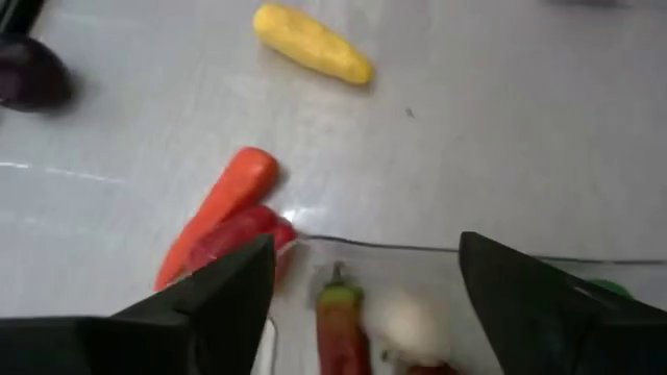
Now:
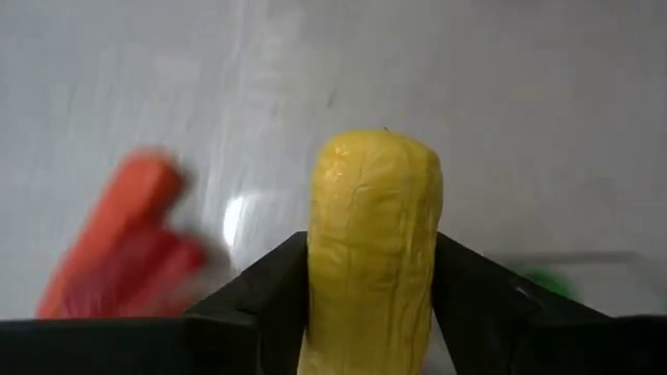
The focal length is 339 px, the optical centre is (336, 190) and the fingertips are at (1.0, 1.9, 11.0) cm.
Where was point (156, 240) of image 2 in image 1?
[260, 217]
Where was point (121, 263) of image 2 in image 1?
[231, 231]
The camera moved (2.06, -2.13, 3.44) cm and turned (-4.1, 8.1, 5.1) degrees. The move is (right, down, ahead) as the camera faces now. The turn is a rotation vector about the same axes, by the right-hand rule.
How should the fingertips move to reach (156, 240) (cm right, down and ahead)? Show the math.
Same point in image 1: (260, 217)
Lens distortion: small
Corrected for the turn = (260, 217) rotated by (4.1, -8.1, -5.1) degrees = (210, 202)
Shift in x = 210 − 156 = 54 px
Pixels from centre = 210 − 336 = -126 px
Depth = (focal length × move right − pixels from centre × move ahead) / shift = (339 × 2.06 − (-126) × 3.44) / 54 = (698.34 − (-433.44)) / 54 = 1131.78 / 54 = 21.0 cm
Right of the camera = (x − centre x) × depth / focal length = (156 − 336) × 21.0 / 339 = -11.2 cm
Down from the camera = (y − centre y) × depth / focal length = (240 − 190) × 21.0 / 339 = 3.1 cm
From the fingertips = (right, down, depth) − fingertips = (-11.2, 3.1, 21.0) − (1.0, 1.9, 11.0) = (-12.2, 1.2, 10.0) cm
Is that point where the fingertips would close? no
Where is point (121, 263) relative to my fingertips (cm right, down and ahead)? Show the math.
Same point in image 1: (231, 231)
Lens distortion: small
Corrected for the turn = (231, 231) rotated by (4.1, -8.1, -5.1) degrees = (180, 220)
Shift in x = 180 − 121 = 59 px
Pixels from centre = 180 − 336 = -156 px
Depth = (focal length × move right − pixels from centre × move ahead) / shift = (339 × 2.06 − (-156) × 3.44) / 59 = (698.34 − (-536.64)) / 59 = 1234.98 / 59 = 20.9 cm
Right of the camera ≈ -13.4 cm
Down from the camera ≈ 4.5 cm
From the fingertips = (right, down, depth) − fingertips = (-13.4, 4.5, 20.9) − (1.0, 1.9, 11.0) = (-14.4, 2.6, 9.9) cm
Is that point where the fingertips would close? no
